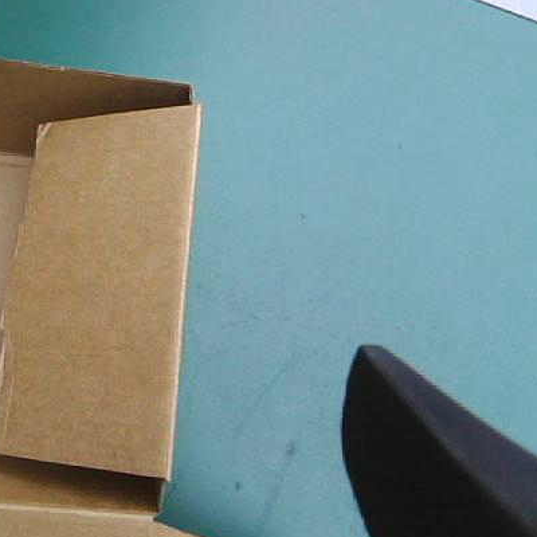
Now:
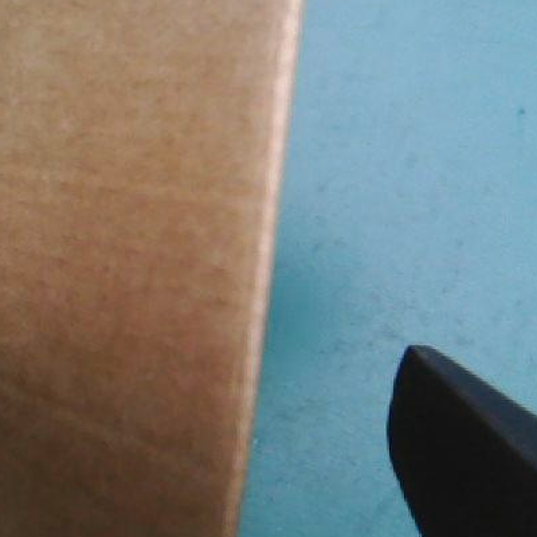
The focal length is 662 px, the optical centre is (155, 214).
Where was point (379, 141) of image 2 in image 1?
[240, 229]
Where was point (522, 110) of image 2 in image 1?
[301, 216]
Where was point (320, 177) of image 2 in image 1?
[215, 245]
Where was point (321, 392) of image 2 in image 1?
[222, 346]
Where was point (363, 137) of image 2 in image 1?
[233, 227]
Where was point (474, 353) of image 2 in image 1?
[292, 324]
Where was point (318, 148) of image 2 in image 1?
[213, 232]
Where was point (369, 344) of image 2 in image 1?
[243, 321]
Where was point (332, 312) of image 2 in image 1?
[225, 307]
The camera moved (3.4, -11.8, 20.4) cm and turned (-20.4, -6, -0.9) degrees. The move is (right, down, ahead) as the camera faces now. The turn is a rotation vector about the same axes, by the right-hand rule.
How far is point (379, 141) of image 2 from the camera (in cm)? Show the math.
Same point in image 1: (240, 229)
Lens distortion: small
Without the rotation = (240, 229) rotated by (20.4, 6, 0.9) degrees = (321, -16)
Parallax in y = -16 - 141 = -157 px
Pixels from centre = -16 - 214 = -230 px
Depth = (focal length * move down - pixels from centre * move ahead) / parallax = (662 * (-11.8) - (-230) * 20.4) / (-157) = (-7811.6 - (-4692)) / (-157) = -3119.6 / (-157) = 19.9 cm
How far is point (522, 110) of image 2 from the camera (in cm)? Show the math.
Same point in image 1: (301, 216)
Lens distortion: small
Without the rotation = (301, 216) rotated by (20.4, 6, 0.9) degrees = (391, -31)
Parallax in y = -31 - 110 = -141 px
Pixels from centre = -31 - 214 = -245 px
Depth = (focal length * move down - pixels from centre * move ahead) / parallax = (662 * (-11.8) - (-245) * 20.4) / (-141) = (-7811.6 - (-4998)) / (-141) = -2813.6 / (-141) = 20.0 cm
